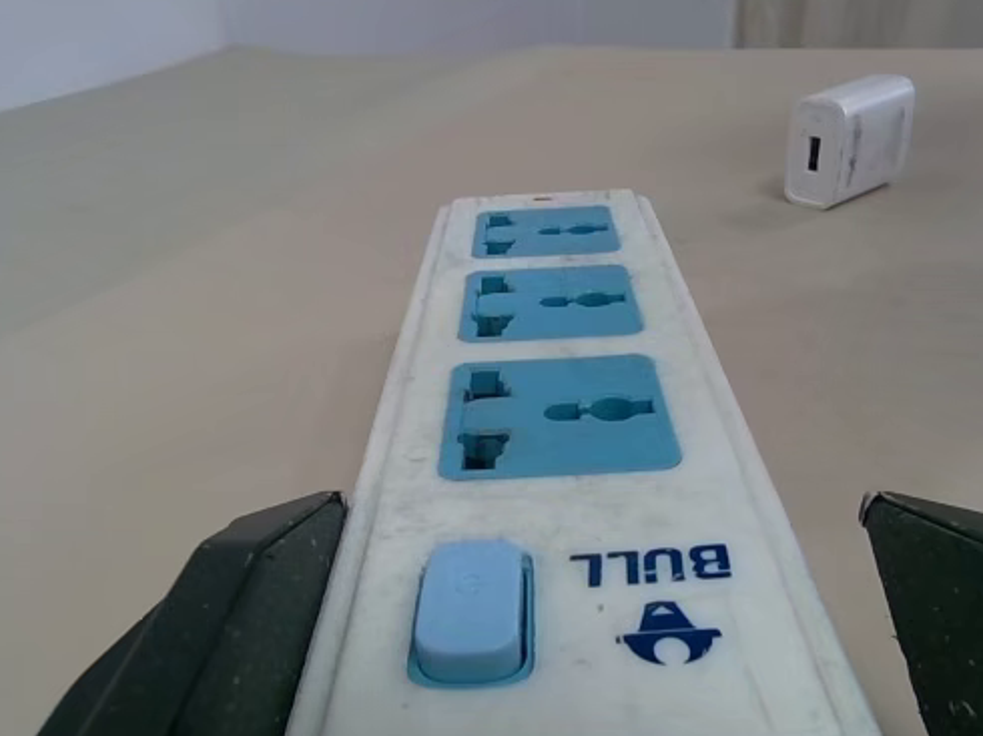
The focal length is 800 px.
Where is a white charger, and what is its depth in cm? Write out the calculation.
Pixel: (851, 139)
Opposite edges: (841, 203), (856, 80)
Span in pixels = sqrt((856 - 841)**2 + (203 - 80)**2) = 124 px
Physical span ~ 4.3 cm
Depth = focal length * physical span / span in pixels = 800 * 4.3 / 124 = 27.7 cm
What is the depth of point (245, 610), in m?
0.072
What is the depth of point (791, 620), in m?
0.079
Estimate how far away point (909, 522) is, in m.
0.092
